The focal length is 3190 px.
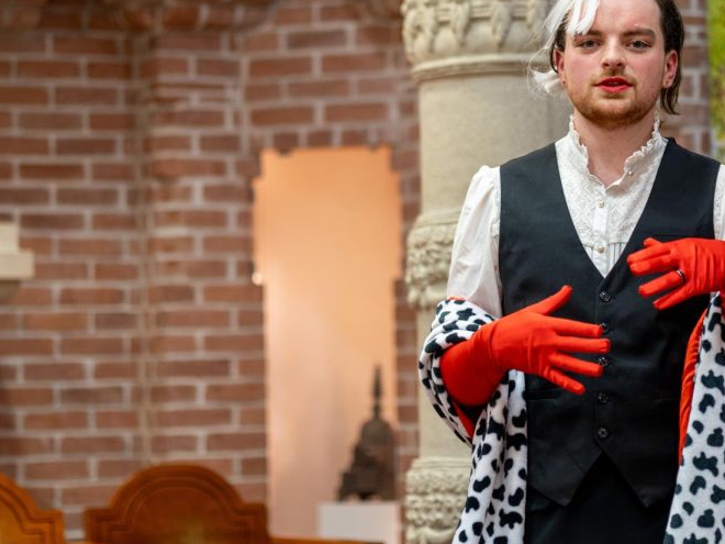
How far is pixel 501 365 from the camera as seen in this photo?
432 cm

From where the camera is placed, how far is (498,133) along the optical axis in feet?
25.1

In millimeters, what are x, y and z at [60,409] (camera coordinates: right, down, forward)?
(-1113, 507, 11860)

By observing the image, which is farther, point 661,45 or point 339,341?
point 339,341

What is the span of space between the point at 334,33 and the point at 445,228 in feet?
14.5

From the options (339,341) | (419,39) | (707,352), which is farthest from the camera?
(339,341)

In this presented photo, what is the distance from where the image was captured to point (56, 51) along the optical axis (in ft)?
39.6

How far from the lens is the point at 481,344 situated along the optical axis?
4.33 m

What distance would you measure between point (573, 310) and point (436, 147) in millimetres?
3456

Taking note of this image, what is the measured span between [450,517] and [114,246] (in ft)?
15.2

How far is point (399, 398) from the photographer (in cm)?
1167

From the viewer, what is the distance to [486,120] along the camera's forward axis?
7655mm

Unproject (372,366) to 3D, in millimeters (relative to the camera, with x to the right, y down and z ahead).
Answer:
(46, 411, 13910)

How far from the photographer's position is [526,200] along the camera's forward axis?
4535 mm

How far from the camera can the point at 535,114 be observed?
25.2 feet

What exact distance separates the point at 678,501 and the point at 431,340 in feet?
1.43

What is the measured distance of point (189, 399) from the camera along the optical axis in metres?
11.9

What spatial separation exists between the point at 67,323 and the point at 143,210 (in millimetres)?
545

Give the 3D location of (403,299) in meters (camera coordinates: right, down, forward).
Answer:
(0.15, 0.10, 11.73)

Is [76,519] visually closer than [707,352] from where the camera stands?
No

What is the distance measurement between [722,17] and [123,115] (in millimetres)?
2953

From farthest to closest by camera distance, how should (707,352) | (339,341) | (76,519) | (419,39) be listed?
(339,341) > (76,519) > (419,39) > (707,352)

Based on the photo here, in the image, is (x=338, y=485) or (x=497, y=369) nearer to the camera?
(x=497, y=369)
